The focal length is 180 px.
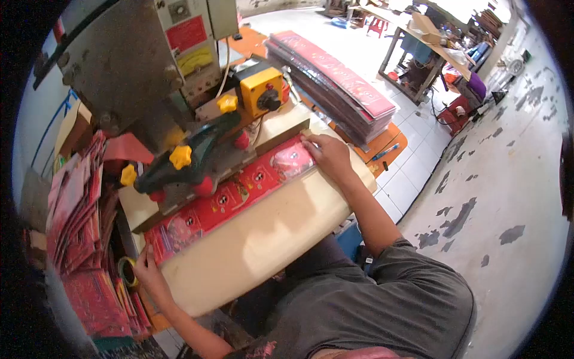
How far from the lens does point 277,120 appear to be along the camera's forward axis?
531mm

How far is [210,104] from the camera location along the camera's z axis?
33.7 centimetres

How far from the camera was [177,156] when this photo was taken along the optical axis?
0.228 metres

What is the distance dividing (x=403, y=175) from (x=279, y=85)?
1.552m

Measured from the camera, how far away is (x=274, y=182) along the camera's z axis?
44.7 centimetres

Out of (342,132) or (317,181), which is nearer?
(317,181)

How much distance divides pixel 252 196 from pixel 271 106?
8.61 inches

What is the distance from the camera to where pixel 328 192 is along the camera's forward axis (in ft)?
1.492

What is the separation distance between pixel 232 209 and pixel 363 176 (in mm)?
347

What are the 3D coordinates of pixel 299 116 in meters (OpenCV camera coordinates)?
(0.016, -0.175, 0.538)

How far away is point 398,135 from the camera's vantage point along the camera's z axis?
55.6 centimetres

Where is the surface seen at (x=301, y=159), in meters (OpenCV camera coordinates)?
(0.021, -0.039, 0.477)

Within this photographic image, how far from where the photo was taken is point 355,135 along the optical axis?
0.534 meters

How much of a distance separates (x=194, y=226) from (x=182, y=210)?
56 millimetres

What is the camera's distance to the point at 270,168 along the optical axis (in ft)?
1.510

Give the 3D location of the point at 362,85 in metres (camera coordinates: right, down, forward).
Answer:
(0.200, -0.258, 0.463)

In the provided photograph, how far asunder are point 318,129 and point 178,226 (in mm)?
460

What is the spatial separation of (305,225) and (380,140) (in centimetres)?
35.9

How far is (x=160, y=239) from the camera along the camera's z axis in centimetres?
36.6

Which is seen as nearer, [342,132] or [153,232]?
[153,232]
